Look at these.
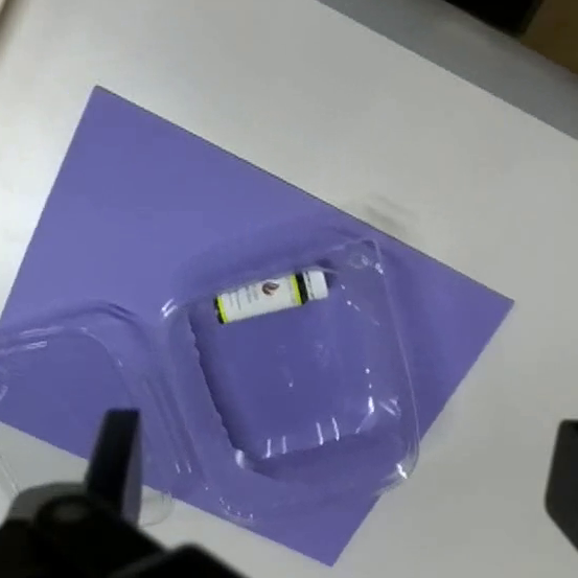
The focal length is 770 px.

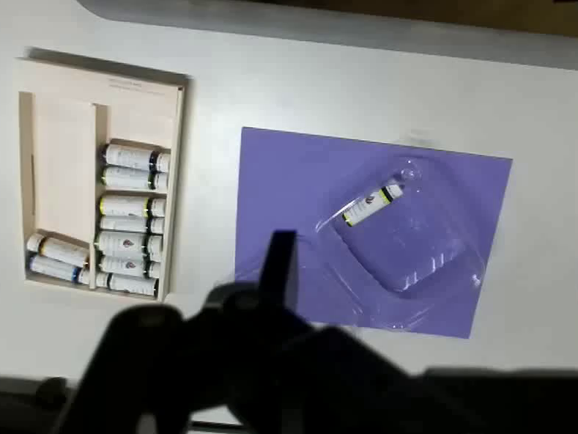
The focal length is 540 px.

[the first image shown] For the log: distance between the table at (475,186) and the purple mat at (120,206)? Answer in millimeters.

approx 243 mm

